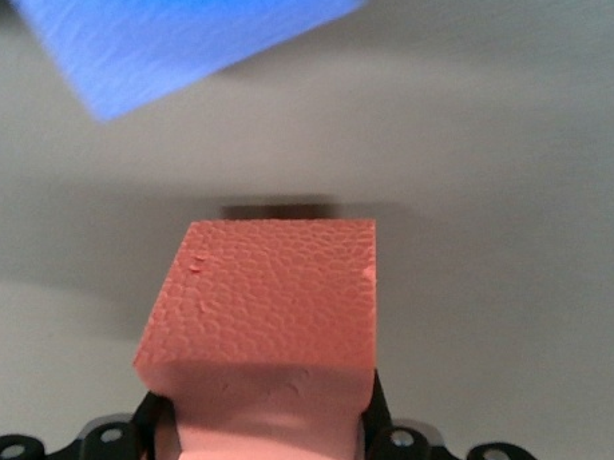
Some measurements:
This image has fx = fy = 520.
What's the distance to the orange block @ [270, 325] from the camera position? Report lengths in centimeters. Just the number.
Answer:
13.0
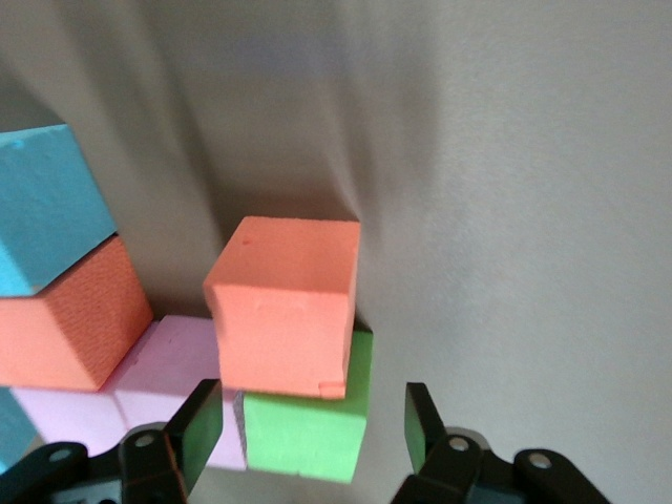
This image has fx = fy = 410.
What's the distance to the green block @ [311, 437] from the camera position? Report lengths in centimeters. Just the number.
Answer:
20.4
